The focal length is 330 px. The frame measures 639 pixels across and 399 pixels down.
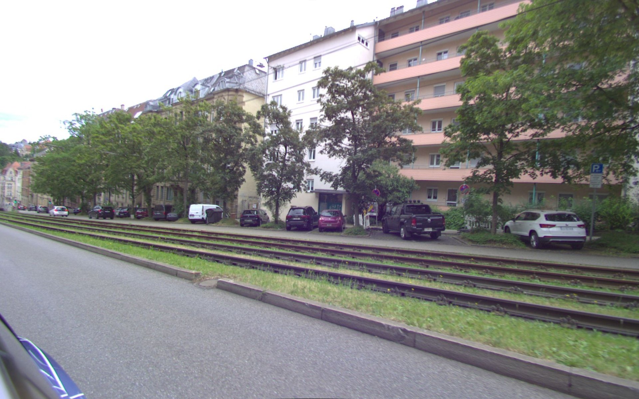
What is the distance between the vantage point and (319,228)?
22080 millimetres

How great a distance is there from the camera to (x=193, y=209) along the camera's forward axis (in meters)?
31.5

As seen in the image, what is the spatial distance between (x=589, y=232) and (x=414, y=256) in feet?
28.2

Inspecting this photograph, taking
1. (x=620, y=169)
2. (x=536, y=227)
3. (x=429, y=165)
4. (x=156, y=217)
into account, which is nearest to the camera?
(x=536, y=227)

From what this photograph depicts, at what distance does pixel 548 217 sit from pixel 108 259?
1575cm

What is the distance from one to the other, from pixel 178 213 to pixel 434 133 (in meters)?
25.2

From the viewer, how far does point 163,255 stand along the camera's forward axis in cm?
950

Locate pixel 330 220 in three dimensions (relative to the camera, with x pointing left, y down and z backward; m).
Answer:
(-1.08, 1.40, -21.70)

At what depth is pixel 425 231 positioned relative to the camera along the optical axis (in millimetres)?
16582

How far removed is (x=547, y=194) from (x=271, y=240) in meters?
19.4

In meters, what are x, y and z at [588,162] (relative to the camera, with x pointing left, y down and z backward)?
(-12.64, -1.62, -15.30)

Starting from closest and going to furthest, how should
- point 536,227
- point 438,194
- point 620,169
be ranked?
point 536,227, point 620,169, point 438,194

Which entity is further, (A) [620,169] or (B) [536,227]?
(A) [620,169]

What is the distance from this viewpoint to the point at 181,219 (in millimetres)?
33889

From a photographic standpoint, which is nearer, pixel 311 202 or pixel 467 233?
pixel 467 233

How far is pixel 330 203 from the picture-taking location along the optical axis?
94.4ft

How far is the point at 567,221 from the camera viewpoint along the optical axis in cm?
1308

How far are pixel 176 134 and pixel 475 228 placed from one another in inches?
1039

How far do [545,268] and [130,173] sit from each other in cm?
4586

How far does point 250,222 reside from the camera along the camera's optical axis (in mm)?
26783

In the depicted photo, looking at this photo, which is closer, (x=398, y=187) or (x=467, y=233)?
(x=467, y=233)

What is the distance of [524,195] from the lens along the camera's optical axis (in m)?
23.1

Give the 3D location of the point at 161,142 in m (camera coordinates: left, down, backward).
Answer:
(15.07, -5.32, -32.73)
